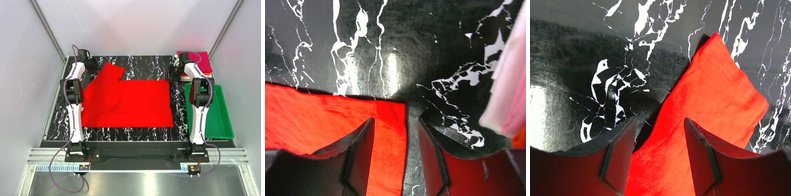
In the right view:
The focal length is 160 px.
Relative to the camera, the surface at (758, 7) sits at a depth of 19.0 centimeters.
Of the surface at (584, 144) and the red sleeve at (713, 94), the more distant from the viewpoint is the red sleeve at (713, 94).
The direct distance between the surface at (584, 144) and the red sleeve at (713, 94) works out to 15.4 centimeters.
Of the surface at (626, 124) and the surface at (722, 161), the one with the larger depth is the surface at (626, 124).
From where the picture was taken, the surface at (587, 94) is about 12.7 centimeters away.
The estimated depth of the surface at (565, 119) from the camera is 12.4 centimeters.
